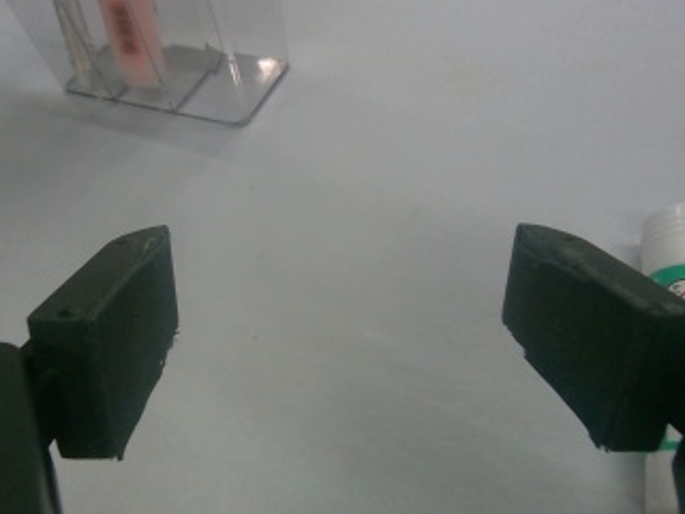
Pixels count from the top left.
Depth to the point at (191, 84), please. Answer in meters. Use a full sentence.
Relative to the camera, the point at (191, 84) sits at a depth of 0.220 m.

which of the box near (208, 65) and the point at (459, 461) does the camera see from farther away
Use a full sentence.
Of the box near (208, 65) and the point at (459, 461), the more remote from the camera is the box near (208, 65).

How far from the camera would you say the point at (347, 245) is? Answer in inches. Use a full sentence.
From the viewpoint of this photo, the point at (347, 245) is 7.4 in away.

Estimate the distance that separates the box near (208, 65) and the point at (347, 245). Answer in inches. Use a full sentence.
The real-world distance between the box near (208, 65) and the point at (347, 245) is approximately 4.2 in.

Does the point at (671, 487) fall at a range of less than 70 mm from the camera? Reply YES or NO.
NO

